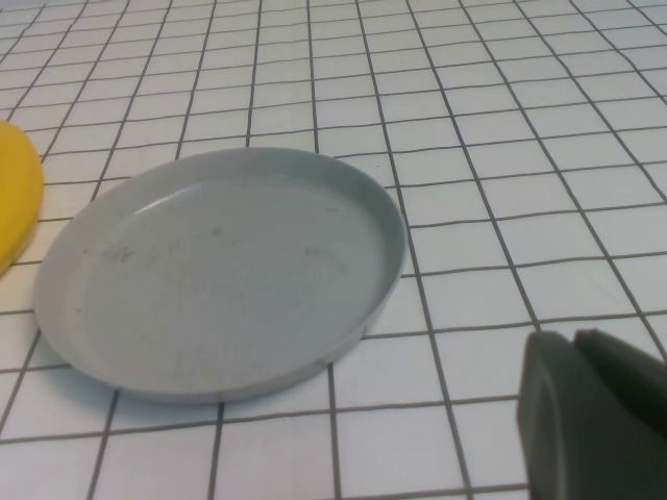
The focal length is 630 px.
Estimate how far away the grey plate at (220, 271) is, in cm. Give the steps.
Actual size ~ 18.4 cm
Edges: (36, 313), (406, 239)
Size in the image = sqrt((406 - 36)**2 + (313 - 239)**2) = 377 px
Depth = focal length * actual size / size in the image = 630 * 18.4 / 377 = 30.7 cm
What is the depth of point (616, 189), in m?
0.360
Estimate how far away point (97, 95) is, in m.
0.519
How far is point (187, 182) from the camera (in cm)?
39.0
